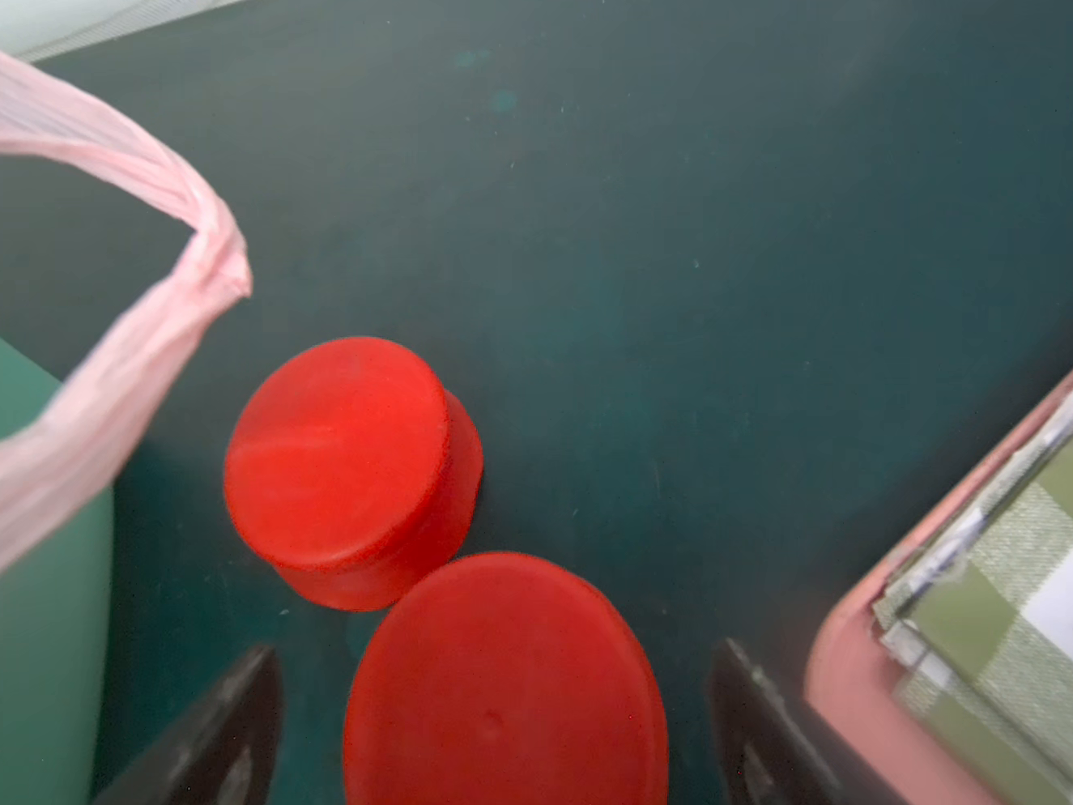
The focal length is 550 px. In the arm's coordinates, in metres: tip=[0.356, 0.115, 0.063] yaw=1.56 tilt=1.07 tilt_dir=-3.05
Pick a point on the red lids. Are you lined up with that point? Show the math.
Red lids: pixel (340, 462)
Spot straight below the gripper: (494, 676)
Error right in the image ≈ -0.041 m
Error up in the image ≈ 0.046 m
Image right, in the arm's axes = (cos(yaw), sin(yaw)) = (cos(1.56), sin(1.56)) = (0.011, 1.000)
Image up, in the arm's axes = (-sin(yaw), cos(yaw)) = (-1.000, 0.011)
Move = error right × image right + error up × image up = -0.041 × (0.011, 1.000) + 0.046 × (-1.000, 0.011) = (-0.046, -0.040) m
New position = tip + move = (0.356, 0.115) + (-0.046, -0.040) = (0.310, 0.075) m
Length of the move = √((-0.046)² + (-0.040)²) = 0.061 m
Lined up (within 0.02 m)? 0.061 ≥ 0.02, so no
